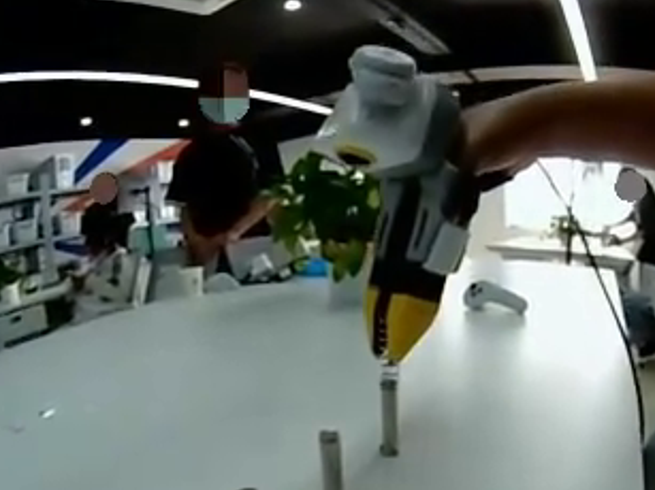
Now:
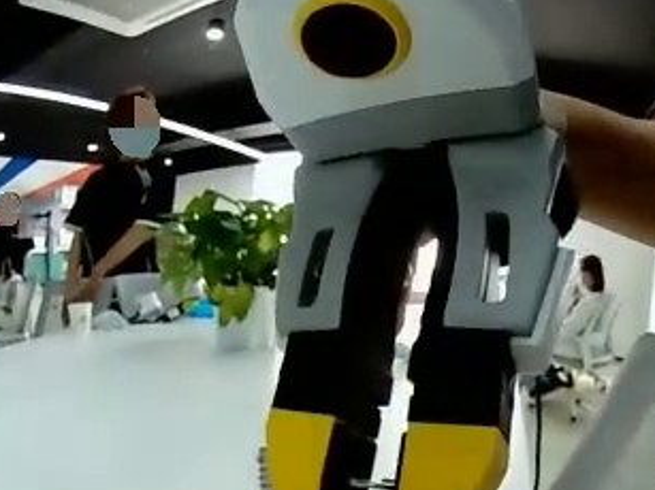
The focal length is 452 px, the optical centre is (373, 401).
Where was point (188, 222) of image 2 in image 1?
[295, 183]
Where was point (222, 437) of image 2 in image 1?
[343, 381]
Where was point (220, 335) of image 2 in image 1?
[334, 290]
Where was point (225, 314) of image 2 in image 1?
[338, 269]
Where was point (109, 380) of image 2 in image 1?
[227, 334]
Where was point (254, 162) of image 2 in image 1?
hidden
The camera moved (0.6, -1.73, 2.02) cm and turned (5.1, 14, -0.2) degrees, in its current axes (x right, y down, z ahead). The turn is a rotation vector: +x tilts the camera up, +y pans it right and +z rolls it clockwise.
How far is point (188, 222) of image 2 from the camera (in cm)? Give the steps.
Match in image 1: (295, 183)
Lens distortion: too large to triangulate
Estimated depth ≈ 76.2 cm
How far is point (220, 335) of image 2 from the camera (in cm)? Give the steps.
Match in image 1: (334, 290)
Lens distortion: too large to triangulate
Estimated depth ≈ 85.2 cm
